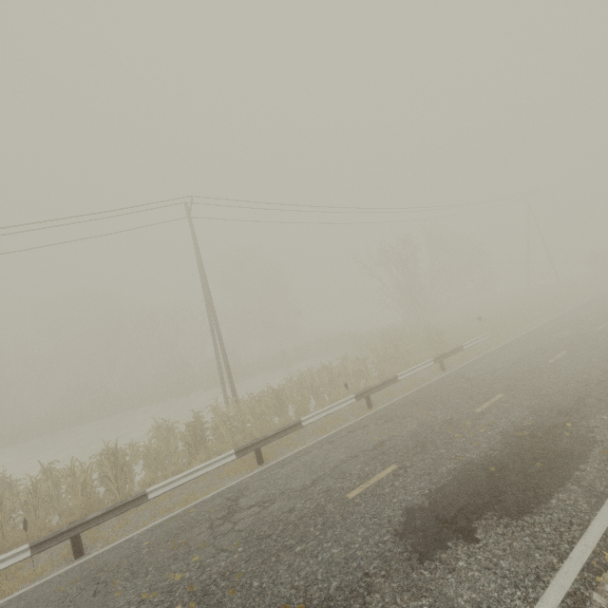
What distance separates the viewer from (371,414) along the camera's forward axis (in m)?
11.6

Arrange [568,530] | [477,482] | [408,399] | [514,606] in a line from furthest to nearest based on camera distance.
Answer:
1. [408,399]
2. [477,482]
3. [568,530]
4. [514,606]

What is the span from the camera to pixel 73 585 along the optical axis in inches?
250

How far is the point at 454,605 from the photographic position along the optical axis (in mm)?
4051

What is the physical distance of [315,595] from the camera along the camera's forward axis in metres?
4.66

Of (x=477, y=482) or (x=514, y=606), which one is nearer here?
(x=514, y=606)

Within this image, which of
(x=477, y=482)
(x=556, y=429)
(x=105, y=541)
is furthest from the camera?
(x=105, y=541)

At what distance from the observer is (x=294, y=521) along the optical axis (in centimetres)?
647

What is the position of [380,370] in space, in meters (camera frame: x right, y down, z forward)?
(4.30, 3.71, 17.09)

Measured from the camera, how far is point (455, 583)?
4328 mm

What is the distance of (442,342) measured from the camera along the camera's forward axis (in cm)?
1845

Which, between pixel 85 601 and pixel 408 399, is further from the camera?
pixel 408 399

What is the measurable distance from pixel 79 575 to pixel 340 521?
5.91 metres

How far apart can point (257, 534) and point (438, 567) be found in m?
3.56

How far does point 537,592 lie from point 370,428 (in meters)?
6.28

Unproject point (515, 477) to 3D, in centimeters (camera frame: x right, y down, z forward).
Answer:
(425, 349, 611)

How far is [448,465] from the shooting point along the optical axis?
7.02 meters

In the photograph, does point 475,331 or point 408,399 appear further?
point 475,331

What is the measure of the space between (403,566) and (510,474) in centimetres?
310

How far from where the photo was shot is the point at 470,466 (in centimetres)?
675

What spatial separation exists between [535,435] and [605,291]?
2639 cm
